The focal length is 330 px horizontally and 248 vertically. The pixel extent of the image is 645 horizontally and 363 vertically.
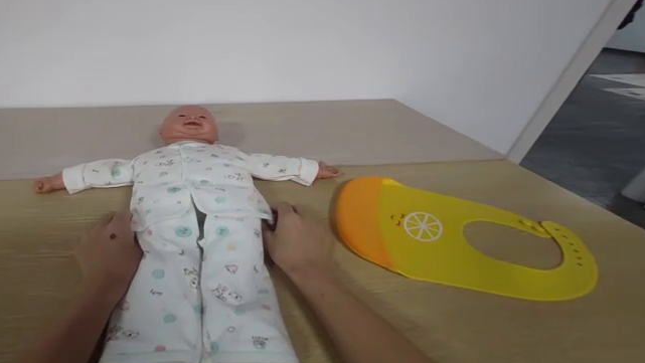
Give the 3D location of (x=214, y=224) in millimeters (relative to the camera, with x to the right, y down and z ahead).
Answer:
(-127, 70, 399)

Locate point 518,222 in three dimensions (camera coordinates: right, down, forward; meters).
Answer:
(0.262, 0.064, 0.613)

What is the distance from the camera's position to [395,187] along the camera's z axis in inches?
24.72

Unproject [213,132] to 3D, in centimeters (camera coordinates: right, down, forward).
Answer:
(-19.4, -11.5, 58.1)

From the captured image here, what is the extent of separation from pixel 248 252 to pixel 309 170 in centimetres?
24.7

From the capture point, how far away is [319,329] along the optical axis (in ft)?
1.260

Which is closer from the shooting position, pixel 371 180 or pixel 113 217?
pixel 113 217

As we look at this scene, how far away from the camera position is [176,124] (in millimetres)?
533

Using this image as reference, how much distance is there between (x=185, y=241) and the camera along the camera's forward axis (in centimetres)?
38.8

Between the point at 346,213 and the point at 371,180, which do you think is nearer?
the point at 346,213

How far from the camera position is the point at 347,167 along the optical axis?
2.164ft

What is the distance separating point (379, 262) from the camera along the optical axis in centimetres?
48.1

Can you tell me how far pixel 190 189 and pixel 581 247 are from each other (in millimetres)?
519

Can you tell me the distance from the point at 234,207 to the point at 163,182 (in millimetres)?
110

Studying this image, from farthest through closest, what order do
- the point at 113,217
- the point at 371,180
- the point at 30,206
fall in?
the point at 371,180 → the point at 30,206 → the point at 113,217

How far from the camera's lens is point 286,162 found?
0.583 meters

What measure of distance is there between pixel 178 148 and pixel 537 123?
1249mm

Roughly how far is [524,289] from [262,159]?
0.374 metres

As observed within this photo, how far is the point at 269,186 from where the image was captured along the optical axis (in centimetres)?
57.2

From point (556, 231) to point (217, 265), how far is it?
48.0 cm

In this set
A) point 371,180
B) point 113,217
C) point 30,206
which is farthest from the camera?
point 371,180

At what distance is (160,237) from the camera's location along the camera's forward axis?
0.372 meters
